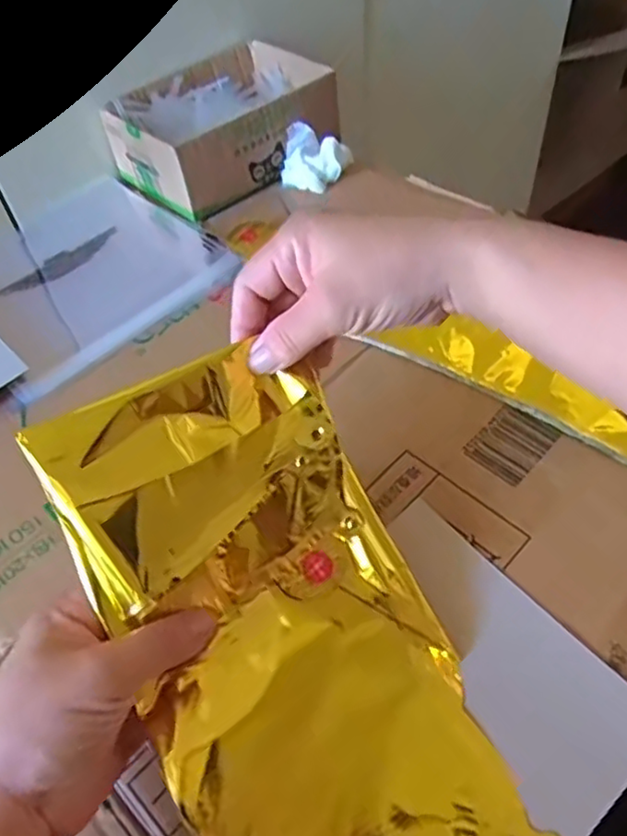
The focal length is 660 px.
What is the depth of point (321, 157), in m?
0.57
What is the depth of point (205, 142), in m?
0.58
